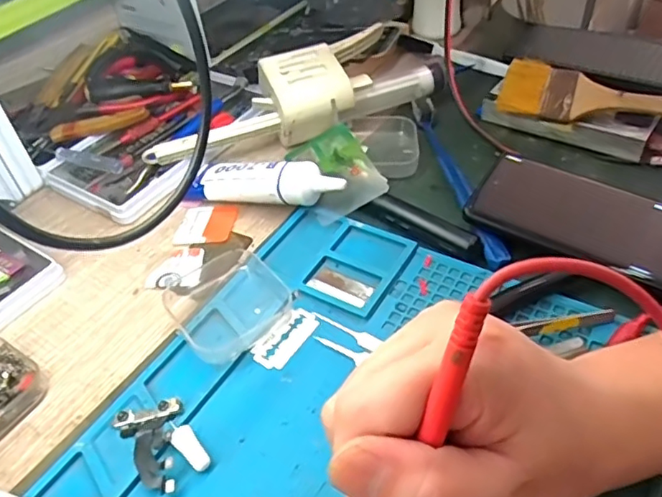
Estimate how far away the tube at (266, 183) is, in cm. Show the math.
Edges: (192, 183), (346, 183)
Physical span: about 10.9 cm
Apparent span = 346 - 192 = 154 px
Focal length: about 570 px
Distance from the camera = focal length * physical span / apparent span = 570 * 10.9 / 154 = 40.3 cm
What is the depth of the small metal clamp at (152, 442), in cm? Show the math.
Edges: (128, 409), (173, 493)
Physical span: about 4.7 cm
Apparent span = sqrt((173 - 128)^2 + (493 - 409)^2) = 95 px
Distance from the camera = focal length * physical span / apparent span = 570 * 4.7 / 95 = 28.2 cm
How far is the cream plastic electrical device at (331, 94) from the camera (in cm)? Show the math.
Edges: (279, 117), (440, 58)
Physical span: about 14.1 cm
Apparent span = sqrt((440 - 279)^2 + (117 - 58)^2) = 171 px
Distance from the camera = focal length * physical span / apparent span = 570 * 14.1 / 171 = 47.0 cm
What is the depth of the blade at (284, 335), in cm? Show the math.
Edges: (308, 311), (260, 365)
Physical span: about 4.1 cm
Apparent span = sqrt((308 - 260)^2 + (365 - 311)^2) = 72 px
Distance from the camera = focal length * physical span / apparent span = 570 * 4.1 / 72 = 32.5 cm
